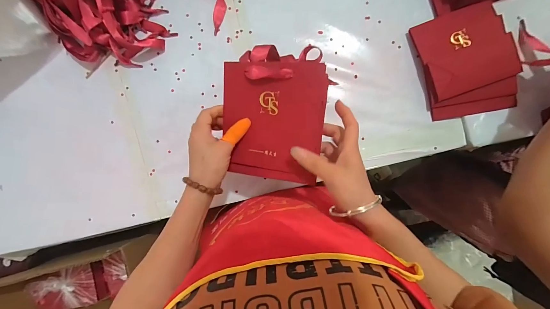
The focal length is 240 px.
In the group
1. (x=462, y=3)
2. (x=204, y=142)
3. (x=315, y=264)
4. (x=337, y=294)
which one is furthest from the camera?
(x=462, y=3)

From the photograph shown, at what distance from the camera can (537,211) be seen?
0.293m

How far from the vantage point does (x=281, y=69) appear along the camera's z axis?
301mm

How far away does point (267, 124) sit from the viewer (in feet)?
1.054

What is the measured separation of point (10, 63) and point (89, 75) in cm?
20.1

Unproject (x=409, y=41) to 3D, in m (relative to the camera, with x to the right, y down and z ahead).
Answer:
(0.241, -0.204, 0.432)

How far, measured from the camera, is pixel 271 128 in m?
0.320

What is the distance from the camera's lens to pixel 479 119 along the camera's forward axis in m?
0.427

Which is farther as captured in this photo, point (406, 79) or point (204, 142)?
point (406, 79)

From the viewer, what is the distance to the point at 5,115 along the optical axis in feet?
1.529

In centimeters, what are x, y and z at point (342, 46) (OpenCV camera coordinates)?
(12.5, -20.0, 44.4)

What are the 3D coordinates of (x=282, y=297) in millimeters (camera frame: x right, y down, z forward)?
(5, 91, 153)

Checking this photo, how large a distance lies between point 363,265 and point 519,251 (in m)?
0.300

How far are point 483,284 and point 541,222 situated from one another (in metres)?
0.594

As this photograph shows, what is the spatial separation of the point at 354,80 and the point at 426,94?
130 millimetres

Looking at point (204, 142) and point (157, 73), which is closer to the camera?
point (204, 142)

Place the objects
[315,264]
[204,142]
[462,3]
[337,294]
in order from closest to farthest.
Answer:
[337,294]
[315,264]
[204,142]
[462,3]

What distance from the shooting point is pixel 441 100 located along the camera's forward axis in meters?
0.416

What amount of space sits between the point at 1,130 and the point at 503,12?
95.2 centimetres

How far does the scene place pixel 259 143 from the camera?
32.7cm

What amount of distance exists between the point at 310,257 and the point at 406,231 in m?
0.154

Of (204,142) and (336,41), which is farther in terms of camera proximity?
(336,41)

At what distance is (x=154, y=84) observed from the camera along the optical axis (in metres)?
0.463
